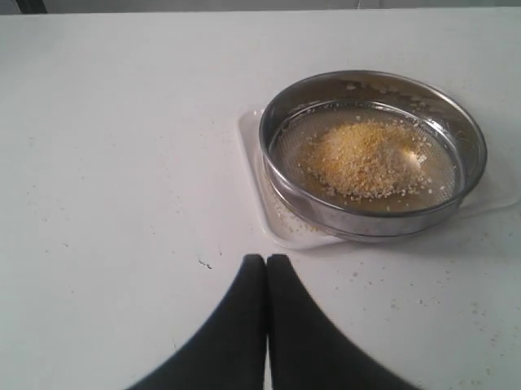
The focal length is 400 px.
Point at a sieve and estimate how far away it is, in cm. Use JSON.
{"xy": [448, 146], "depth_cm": 41.3}
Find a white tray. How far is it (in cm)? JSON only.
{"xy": [496, 191], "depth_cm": 39.6}
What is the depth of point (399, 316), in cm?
31.8
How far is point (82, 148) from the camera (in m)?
0.440
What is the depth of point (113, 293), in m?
0.330
